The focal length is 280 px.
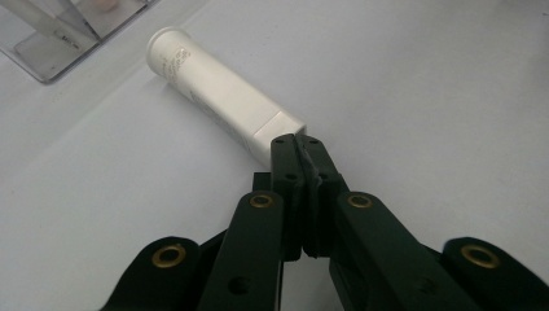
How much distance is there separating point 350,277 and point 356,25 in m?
0.142

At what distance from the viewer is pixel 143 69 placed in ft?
0.547

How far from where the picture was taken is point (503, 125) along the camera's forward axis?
0.394 feet

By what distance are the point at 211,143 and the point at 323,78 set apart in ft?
0.215

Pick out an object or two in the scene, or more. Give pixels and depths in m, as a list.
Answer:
- white tube [218,97]: 0.119 m

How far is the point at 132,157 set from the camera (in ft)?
0.453

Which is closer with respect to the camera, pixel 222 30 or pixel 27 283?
pixel 27 283

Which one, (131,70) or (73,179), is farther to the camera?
(131,70)

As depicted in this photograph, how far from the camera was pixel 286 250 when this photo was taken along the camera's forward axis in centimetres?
7.7

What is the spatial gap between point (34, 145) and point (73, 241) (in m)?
0.067

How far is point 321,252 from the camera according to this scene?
0.078 m

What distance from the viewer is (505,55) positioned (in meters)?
0.137

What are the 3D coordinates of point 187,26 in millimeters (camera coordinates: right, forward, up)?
(-56, 180, 83)

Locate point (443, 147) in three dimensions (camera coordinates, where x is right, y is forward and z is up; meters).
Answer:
(0.072, 0.119, 0.004)

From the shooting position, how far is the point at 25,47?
0.188 m

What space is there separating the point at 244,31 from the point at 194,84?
0.066 metres

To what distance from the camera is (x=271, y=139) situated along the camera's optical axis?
3.88 inches

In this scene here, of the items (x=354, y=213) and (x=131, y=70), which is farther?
(x=131, y=70)
